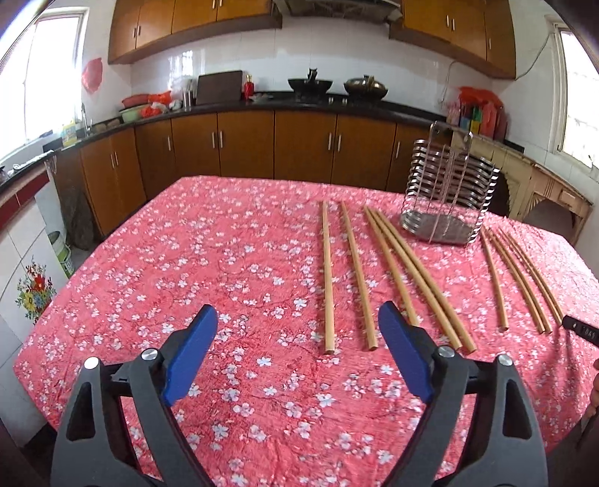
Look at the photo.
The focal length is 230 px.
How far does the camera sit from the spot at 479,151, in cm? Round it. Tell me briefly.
From the lens, the spot at 479,151 is about 86 centimeters away.

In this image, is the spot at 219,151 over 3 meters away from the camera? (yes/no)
No.

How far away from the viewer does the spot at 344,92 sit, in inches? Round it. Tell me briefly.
The spot at 344,92 is at a depth of 62 inches.

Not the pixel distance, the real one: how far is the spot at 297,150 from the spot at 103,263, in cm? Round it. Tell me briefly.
Measured point to point, the spot at 297,150 and the spot at 103,263 are 132 centimeters apart.

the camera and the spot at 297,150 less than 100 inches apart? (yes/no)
Yes.

